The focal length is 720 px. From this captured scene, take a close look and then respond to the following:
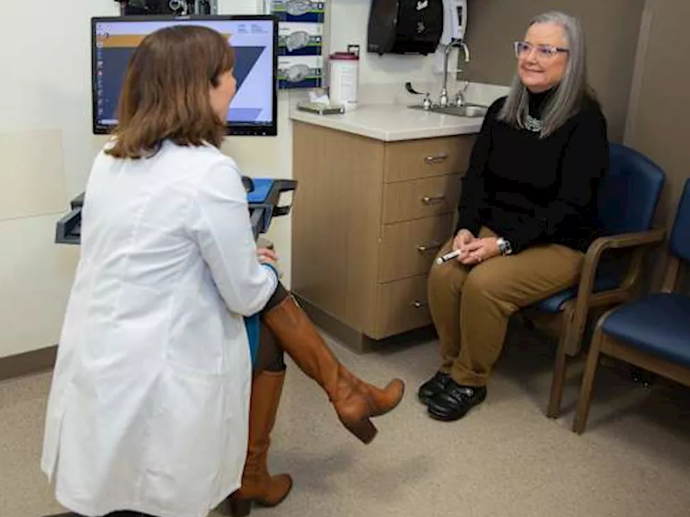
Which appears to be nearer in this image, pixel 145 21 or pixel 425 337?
pixel 145 21

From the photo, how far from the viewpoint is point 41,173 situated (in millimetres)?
2503

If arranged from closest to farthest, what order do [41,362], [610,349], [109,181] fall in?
[109,181], [610,349], [41,362]

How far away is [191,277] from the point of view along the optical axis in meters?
1.42

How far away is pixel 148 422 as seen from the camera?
1438mm

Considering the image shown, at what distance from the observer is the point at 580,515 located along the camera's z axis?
199cm

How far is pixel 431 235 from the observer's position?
2.83 meters

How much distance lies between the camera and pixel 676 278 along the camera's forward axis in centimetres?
248

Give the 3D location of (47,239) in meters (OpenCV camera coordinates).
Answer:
(-1.06, -0.07, 2.59)

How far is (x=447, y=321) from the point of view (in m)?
2.53

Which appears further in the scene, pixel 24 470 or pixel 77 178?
pixel 77 178

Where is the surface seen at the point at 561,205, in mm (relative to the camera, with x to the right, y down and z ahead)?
(728, -178, 2388)

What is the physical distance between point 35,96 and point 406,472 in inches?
67.8

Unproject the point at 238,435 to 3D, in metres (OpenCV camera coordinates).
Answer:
(-0.23, 0.38, 1.56)

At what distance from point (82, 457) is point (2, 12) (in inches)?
61.1

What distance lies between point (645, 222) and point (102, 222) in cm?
186

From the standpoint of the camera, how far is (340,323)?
3.02 meters

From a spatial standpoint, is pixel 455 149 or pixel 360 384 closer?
pixel 360 384

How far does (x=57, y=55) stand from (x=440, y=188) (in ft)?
4.73

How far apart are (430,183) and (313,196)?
52 centimetres

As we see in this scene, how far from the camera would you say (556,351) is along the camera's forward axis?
279 centimetres

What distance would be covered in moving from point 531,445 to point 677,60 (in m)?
1.44

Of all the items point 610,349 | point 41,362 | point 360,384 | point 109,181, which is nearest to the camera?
point 109,181
